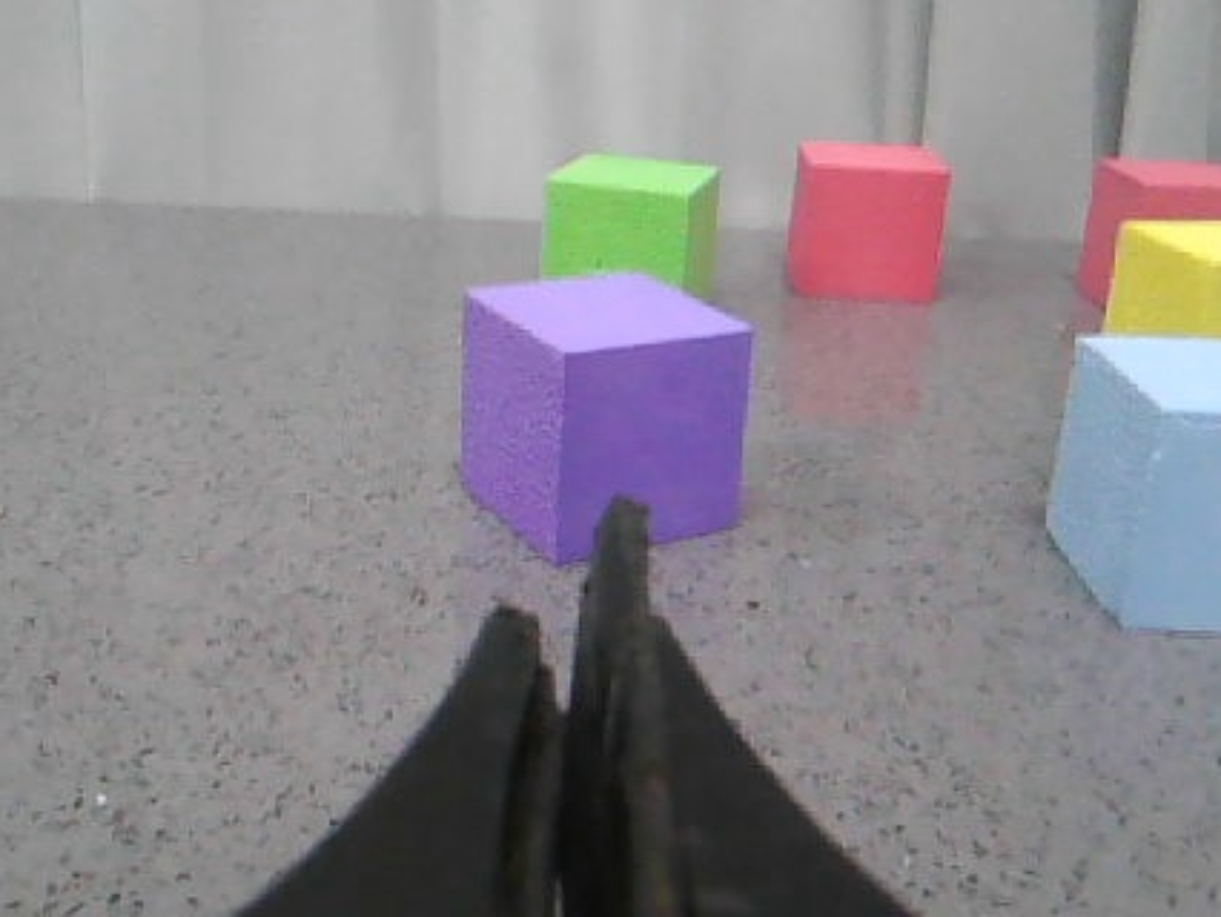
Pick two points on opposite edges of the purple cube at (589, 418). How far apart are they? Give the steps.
Actual span ≈ 8.1 cm
Endpoints: (462, 418), (743, 418)
Span in the image = 743 − 462 = 281 px
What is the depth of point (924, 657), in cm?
33.7
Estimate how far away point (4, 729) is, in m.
0.290
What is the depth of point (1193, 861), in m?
0.269
